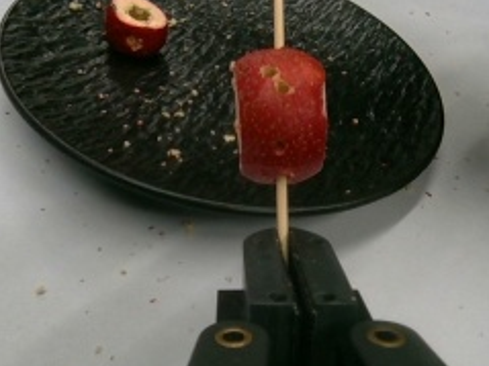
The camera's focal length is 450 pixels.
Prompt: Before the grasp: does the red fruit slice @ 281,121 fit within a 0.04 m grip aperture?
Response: yep

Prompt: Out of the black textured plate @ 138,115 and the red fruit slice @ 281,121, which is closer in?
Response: the red fruit slice

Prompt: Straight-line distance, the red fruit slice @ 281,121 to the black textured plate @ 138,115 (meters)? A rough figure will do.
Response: 0.11 m

